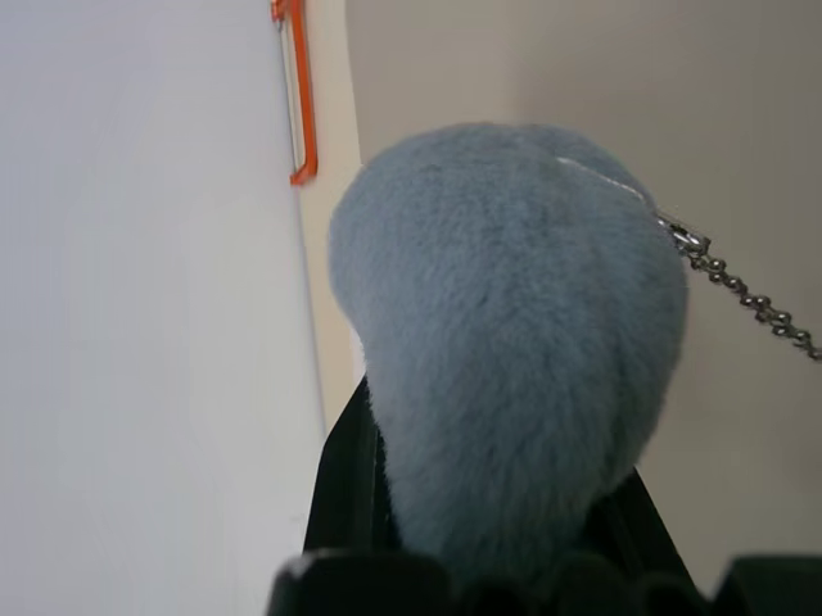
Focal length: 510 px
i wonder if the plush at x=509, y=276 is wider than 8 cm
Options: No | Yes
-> No
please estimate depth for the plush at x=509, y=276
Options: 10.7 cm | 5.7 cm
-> 5.7 cm
